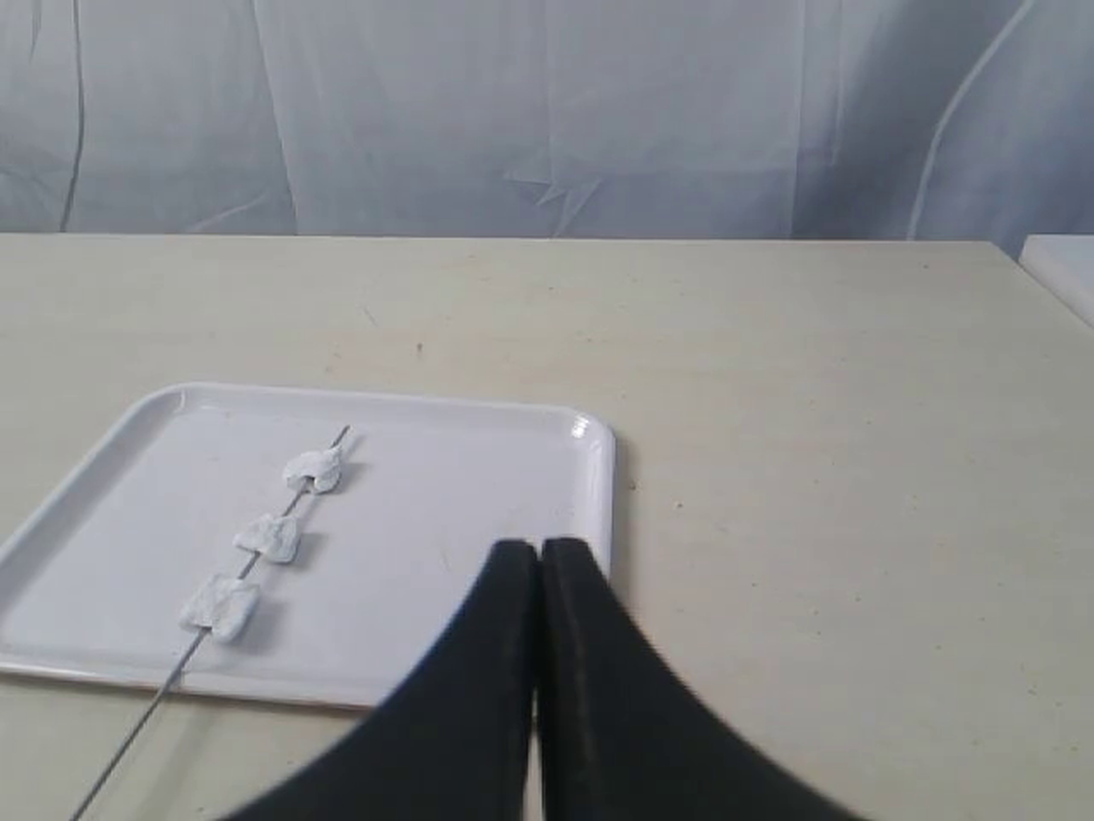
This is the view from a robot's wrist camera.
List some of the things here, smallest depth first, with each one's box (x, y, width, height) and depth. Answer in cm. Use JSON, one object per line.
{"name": "skewer with white pieces", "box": [70, 426, 280, 395], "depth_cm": 34.9}
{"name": "white tray", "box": [0, 385, 614, 321], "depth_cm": 36.2}

